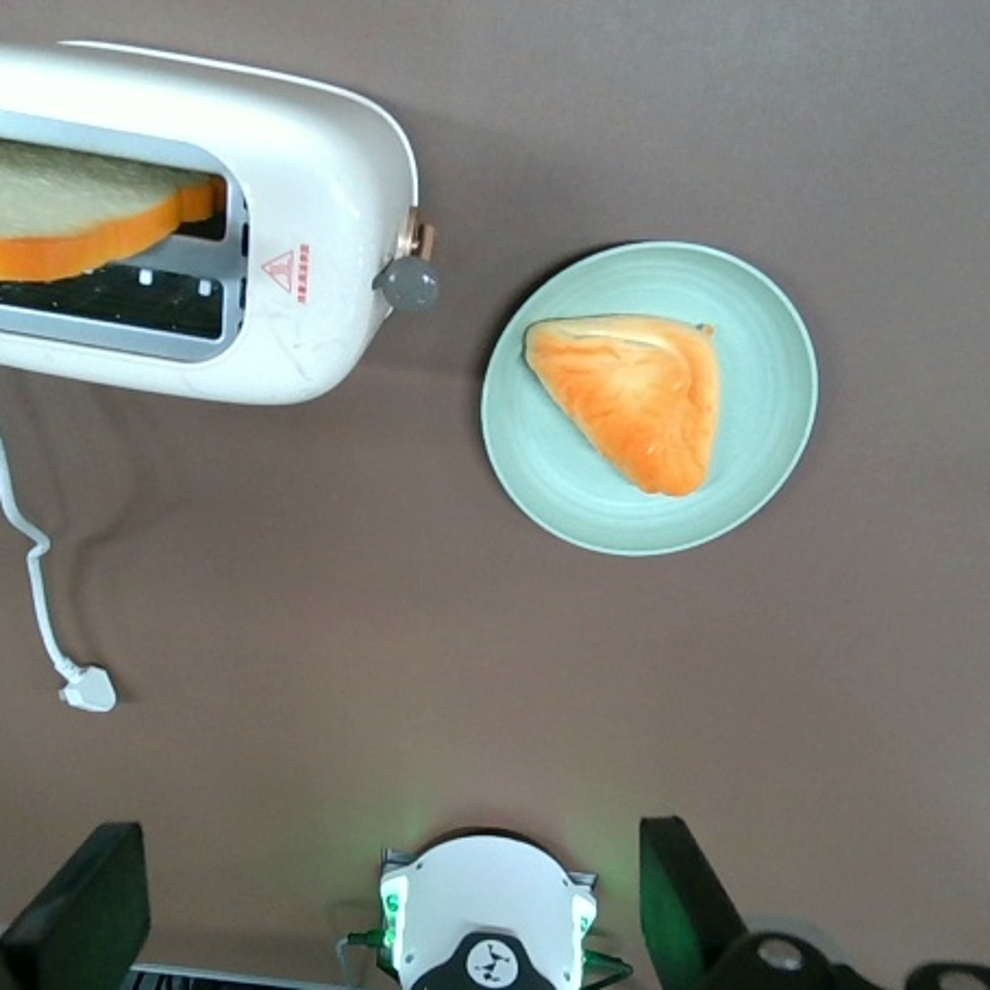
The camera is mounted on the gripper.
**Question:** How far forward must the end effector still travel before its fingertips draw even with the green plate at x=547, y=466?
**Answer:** 39.7 cm

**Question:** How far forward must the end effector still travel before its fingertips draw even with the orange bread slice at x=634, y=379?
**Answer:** 33.5 cm

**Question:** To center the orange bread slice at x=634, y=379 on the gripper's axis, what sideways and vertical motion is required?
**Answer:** 11.0 cm right, 9.3 cm up

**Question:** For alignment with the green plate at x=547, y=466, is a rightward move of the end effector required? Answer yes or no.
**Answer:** Yes

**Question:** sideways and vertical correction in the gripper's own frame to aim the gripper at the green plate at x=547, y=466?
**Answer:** 6.8 cm right, 4.0 cm up

